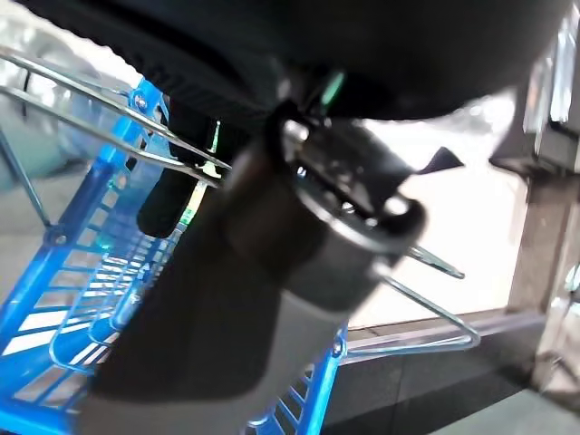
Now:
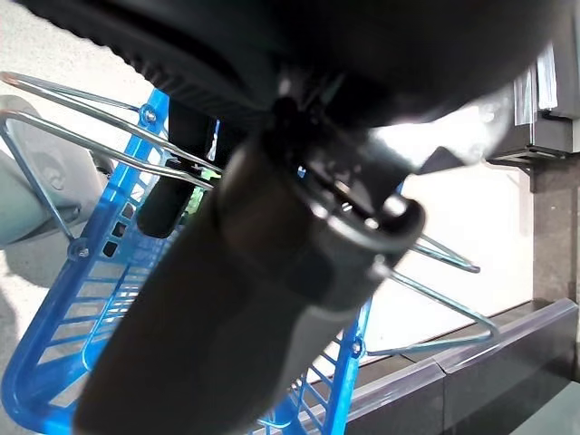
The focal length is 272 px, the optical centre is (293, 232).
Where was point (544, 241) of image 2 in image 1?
[528, 253]
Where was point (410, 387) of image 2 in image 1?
[371, 355]
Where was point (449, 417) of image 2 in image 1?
[403, 391]
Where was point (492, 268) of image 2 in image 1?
[472, 269]
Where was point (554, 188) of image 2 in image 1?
[548, 204]
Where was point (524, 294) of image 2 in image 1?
[499, 300]
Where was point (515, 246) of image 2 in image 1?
[499, 253]
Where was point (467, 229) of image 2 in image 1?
[456, 226]
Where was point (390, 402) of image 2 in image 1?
[351, 363]
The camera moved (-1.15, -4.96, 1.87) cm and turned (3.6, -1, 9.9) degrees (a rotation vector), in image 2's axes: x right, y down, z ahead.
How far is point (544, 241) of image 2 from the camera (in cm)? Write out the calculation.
Same point in image 1: (528, 253)
Lens distortion: small
Corrected for the turn = (528, 253) rotated by (-3.6, 1, -9.9) degrees = (539, 229)
Shift in y = 229 - 241 = -12 px
Pixels from centre = 229 - 232 = -3 px
Depth = (focal length * move down - pixels from centre * move ahead) / shift = (272 * (-4.96) - (-3) * 1.87) / (-12) = (-1349.12 - (-5.61)) / (-12) = -1343.51 / (-12) = 112.0 cm
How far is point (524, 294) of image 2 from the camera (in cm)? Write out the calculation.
Same point in image 1: (499, 300)
Lens distortion: small
Corrected for the turn = (499, 300) rotated by (-3.6, 1, -9.9) degrees = (520, 281)
Shift in y = 281 - 294 = -13 px
Pixels from centre = 281 - 232 = 49 px
Depth = (focal length * move down - pixels from centre * move ahead) / shift = (272 * (-4.96) - 49 * 1.87) / (-13) = (-1349.12 - 91.63) / (-13) = -1440.75 / (-13) = 110.8 cm
